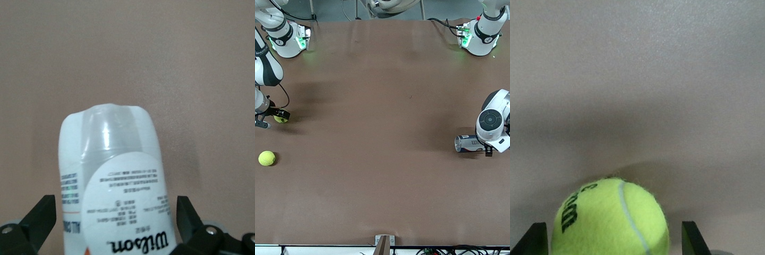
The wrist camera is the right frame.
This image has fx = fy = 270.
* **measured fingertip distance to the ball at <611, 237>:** 41 mm.
